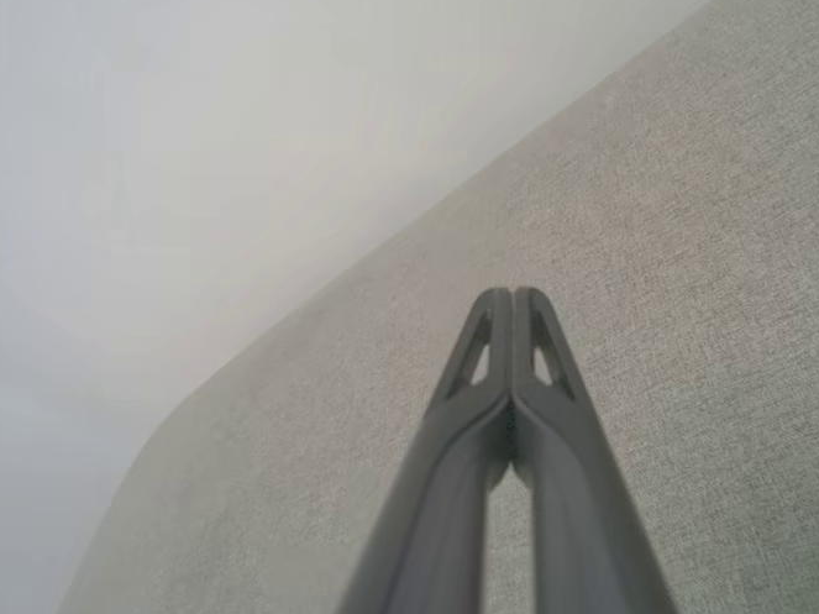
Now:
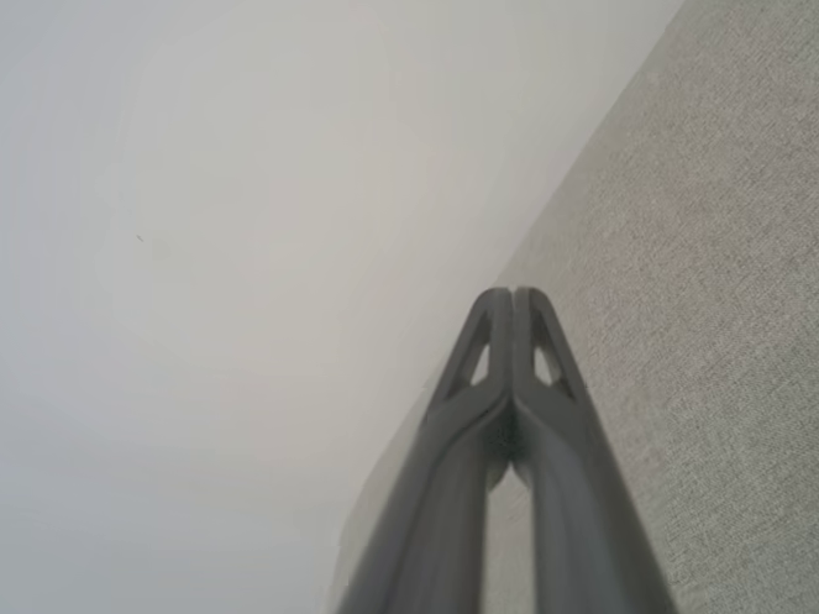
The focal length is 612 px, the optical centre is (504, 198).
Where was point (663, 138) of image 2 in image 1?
[603, 156]
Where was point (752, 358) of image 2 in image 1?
[635, 361]
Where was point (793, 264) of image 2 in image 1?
[692, 293]
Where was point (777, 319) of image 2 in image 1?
[665, 334]
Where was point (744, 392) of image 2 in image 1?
[619, 387]
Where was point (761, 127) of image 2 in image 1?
[695, 173]
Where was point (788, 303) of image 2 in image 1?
[679, 323]
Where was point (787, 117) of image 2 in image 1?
[720, 172]
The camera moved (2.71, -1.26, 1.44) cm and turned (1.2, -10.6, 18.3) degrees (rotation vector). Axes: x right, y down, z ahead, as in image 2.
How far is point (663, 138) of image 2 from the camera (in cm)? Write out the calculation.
Match in image 1: (603, 156)
Lens distortion: small
Without the rotation = (603, 156) rotated by (-1.2, 10.6, -18.3) degrees = (704, 118)
Shift in x = 704 - 663 = 41 px
Pixels from centre = 704 - 504 = 200 px
Depth = (focal length * move right - pixels from centre * move ahead) / shift = (612 * 2.71 - 200 * 1.44) / 41 = (1658.52 - 288) / 41 = 1370.52 / 41 = 33.4 cm
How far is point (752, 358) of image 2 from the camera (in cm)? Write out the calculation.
Match in image 1: (635, 361)
Lens distortion: small
Without the rotation = (635, 361) rotated by (-1.2, 10.6, -18.3) degrees = (810, 314)
Shift in x = 810 - 752 = 58 px
Pixels from centre = 810 - 504 = 306 px
Depth = (focal length * move right - pixels from centre * move ahead) / shift = (612 * 2.71 - 306 * 1.44) / 58 = (1658.52 - 440.64) / 58 = 1217.88 / 58 = 21.0 cm
